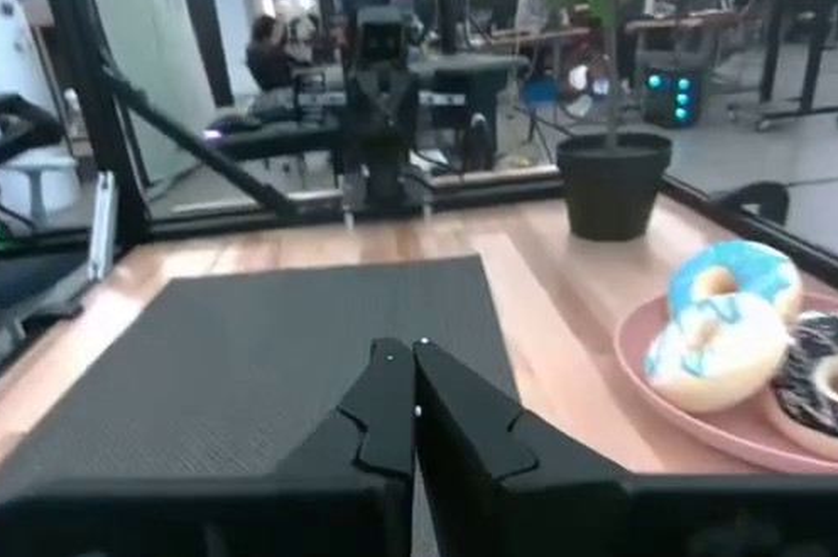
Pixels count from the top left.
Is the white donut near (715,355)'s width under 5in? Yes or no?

Yes.

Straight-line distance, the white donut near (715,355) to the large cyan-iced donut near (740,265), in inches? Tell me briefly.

Straight line: 4.4in.

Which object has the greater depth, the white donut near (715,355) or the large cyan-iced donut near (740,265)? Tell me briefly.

That's the large cyan-iced donut.

